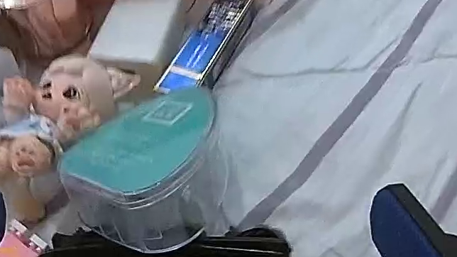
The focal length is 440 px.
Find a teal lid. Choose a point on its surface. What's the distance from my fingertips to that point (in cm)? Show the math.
Where the fingertips would meet: pixel (188, 185), depth ≈ 12.9 cm
Teal lid: pixel (151, 146), depth ≈ 15.6 cm
Ahead = object depth - fingertip depth = 15.6 - 12.9 = 2.7 cm
Right of the fingertips ≈ -1.3 cm
Down from the fingertips ≈ -0.7 cm
Distance = √(ahead² + right² + down²) = √(2.7² + (-1.3)² + (-0.7)²) = 3.1 cm
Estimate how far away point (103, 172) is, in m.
0.148
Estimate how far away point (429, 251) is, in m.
0.075
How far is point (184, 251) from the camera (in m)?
0.150
